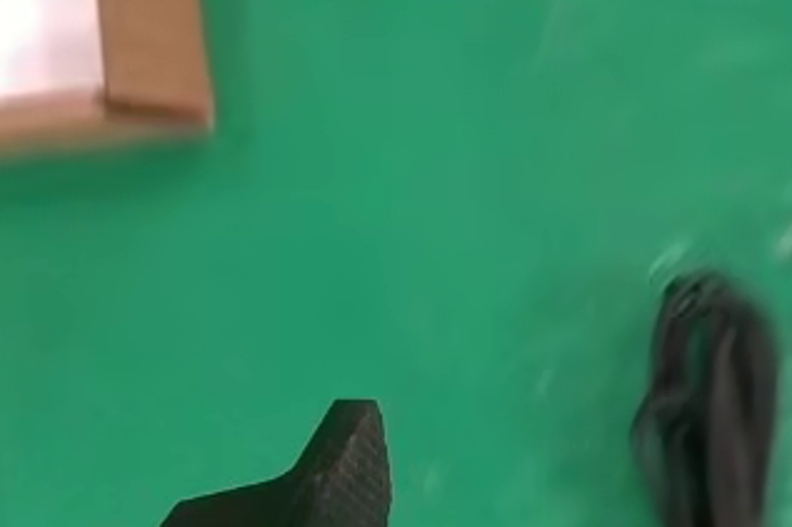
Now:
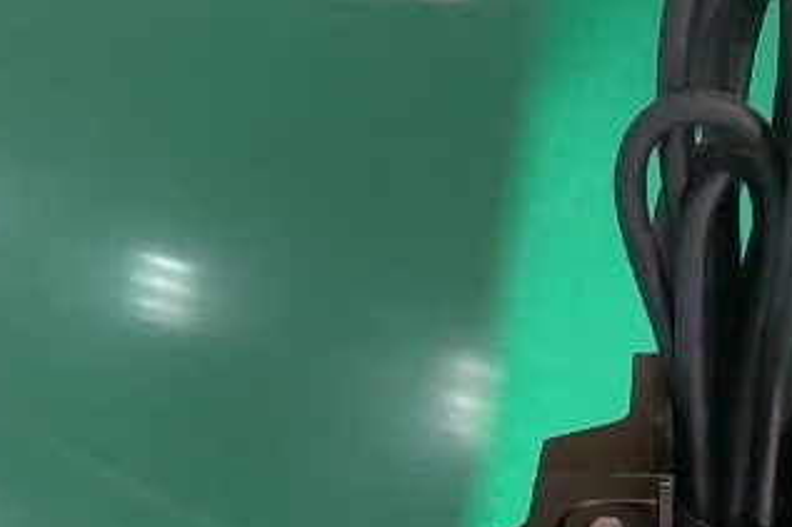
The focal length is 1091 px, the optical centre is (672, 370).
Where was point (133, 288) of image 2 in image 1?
out of view
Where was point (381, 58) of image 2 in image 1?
out of view
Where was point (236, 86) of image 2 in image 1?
out of view
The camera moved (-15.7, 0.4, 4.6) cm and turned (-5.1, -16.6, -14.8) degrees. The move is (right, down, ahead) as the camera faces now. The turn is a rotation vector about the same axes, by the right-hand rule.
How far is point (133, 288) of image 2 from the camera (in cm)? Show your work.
In image 1: out of view, so can't triangulate
Estimated depth ≈ 52.7 cm
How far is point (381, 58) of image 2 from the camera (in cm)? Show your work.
In image 1: out of view, so can't triangulate
Estimated depth ≈ 43.9 cm
